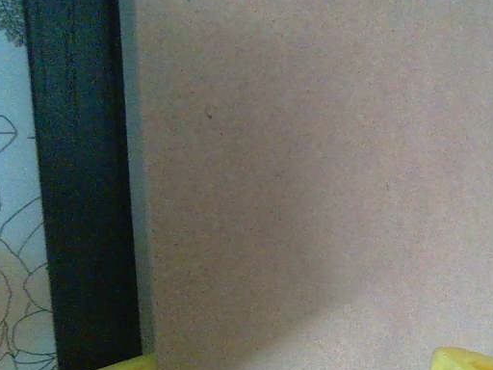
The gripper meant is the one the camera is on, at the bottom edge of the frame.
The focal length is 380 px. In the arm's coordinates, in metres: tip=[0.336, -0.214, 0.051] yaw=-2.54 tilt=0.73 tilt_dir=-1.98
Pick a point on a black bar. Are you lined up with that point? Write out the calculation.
Black bar: at (72, 33)
Where the gripper would land if it went straight down: (244, 330)
Gap right in the image ~ -0.043 m
Gap up in the image ~ 0.082 m
Image right, in the arm's axes = (cos(yaw), sin(yaw)) = (cos(-2.54), sin(-2.54)) = (-0.824, -0.566)
Image up, in the arm's axes = (-sin(yaw), cos(yaw)) = (0.566, -0.824)
Move = gap right * image right + gap up * image up = -0.043 * (-0.824, -0.566) + 0.082 * (0.566, -0.824) = (0.082, -0.043) m
Goal = tip + move = (0.336, -0.214) + (0.082, -0.043) = (0.418, -0.257) m
Length of the move = sqrt(0.082**2 + (-0.043)**2) = 0.093 m
Lined up (within 0.02 m)? 0.093 >= 0.02, so no
